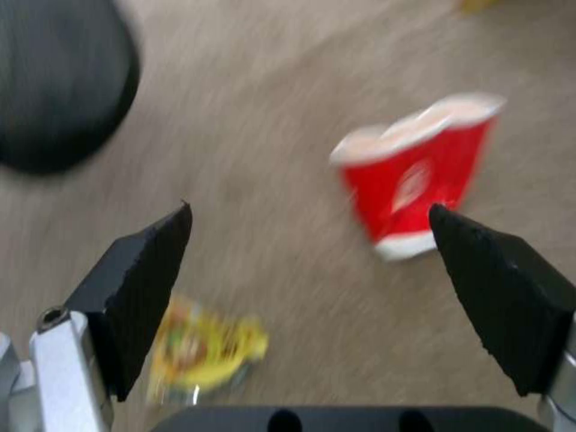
deeper of point (116, 168) and point (369, 63): Point (369, 63).
point (320, 357) vs point (308, 128) nearer: Point (320, 357).
depth reading for point (144, 198): 34.8cm.
point (293, 213) observed depth: 32.2cm.
point (561, 97) z-depth: 37.5cm.
Euclidean distance point (320, 357) to point (561, 97): 41.2cm.
